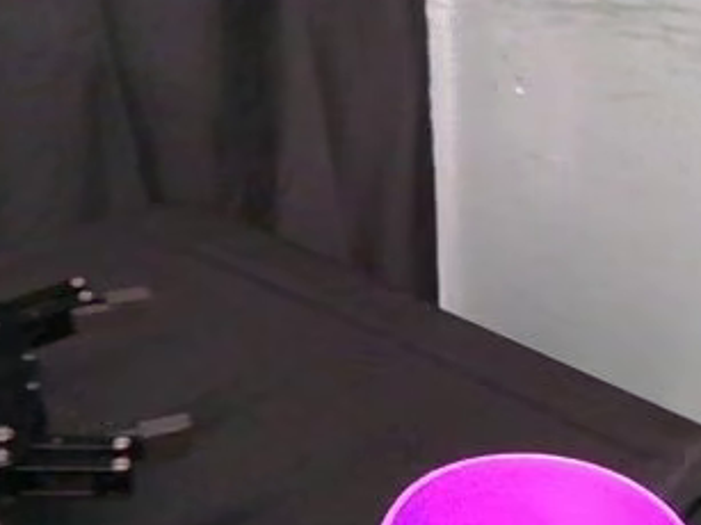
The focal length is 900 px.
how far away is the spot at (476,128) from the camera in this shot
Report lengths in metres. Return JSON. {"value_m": 0.976}
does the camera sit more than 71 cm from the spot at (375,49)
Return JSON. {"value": true}
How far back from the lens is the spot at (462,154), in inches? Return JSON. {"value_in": 39.7}
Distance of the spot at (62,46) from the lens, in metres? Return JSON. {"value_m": 0.803}
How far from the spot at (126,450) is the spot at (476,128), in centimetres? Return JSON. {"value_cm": 68.9}
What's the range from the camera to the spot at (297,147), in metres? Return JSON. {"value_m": 0.950}
